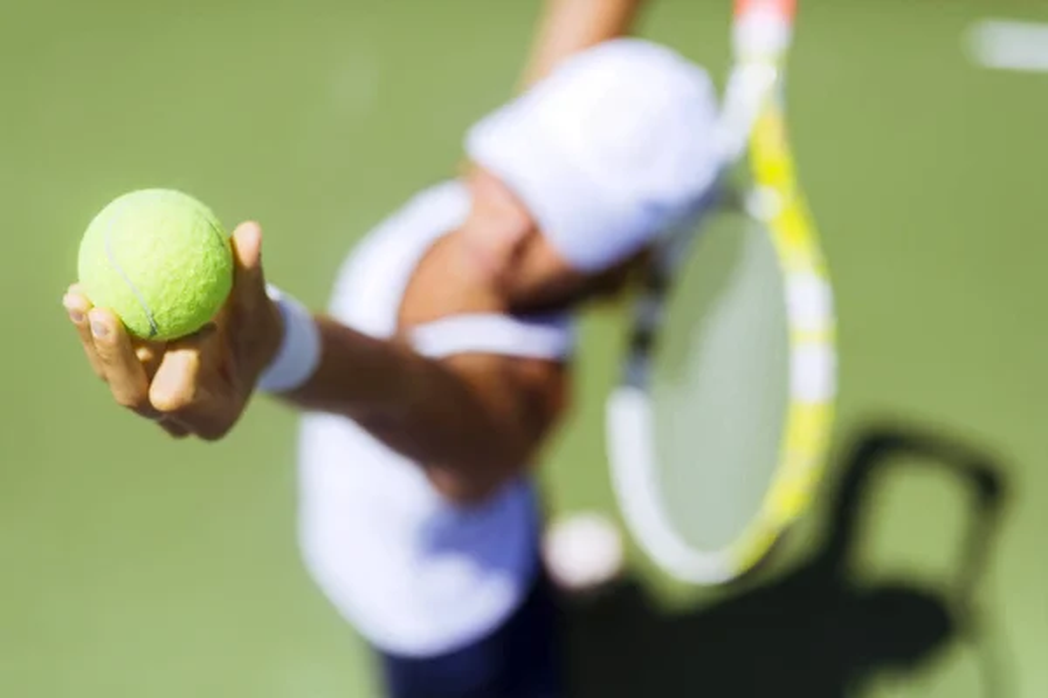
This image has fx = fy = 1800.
(1) Compute the depth of the tennis ball near (158,262) in camera coordinates. Measure in inches.
Solution: 33.2in
(2) open gripper how much for the tennis ball near (158,262) (inches)?
Solution: 2.6in
(3) Please tell me the depth of the white wristband near (292,346) as seen from the camera. Measure in inches.
Solution: 35.5in
